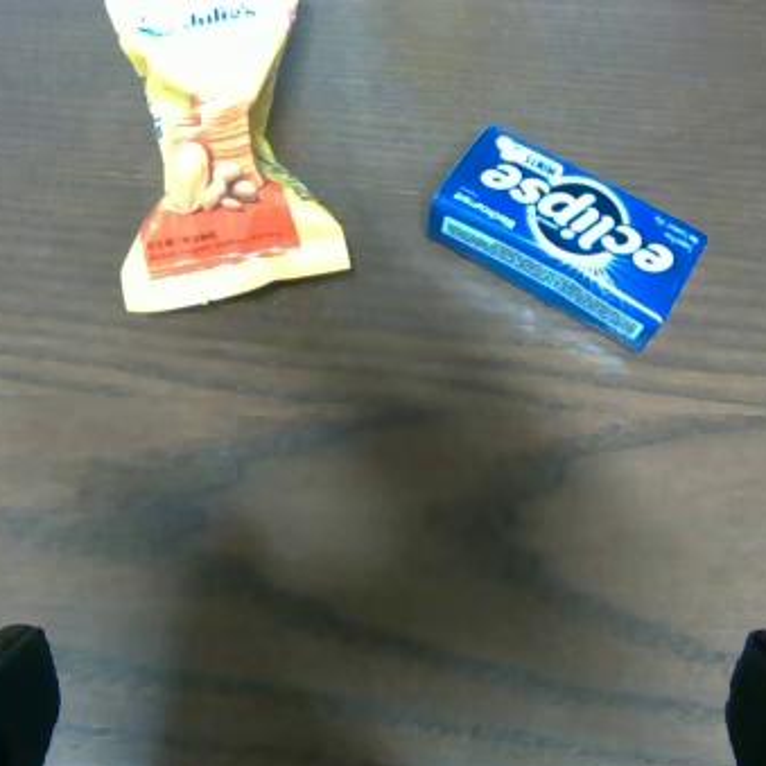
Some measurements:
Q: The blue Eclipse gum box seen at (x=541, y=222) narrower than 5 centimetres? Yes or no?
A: Yes.
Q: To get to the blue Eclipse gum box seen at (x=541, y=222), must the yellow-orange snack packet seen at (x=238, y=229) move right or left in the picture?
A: right
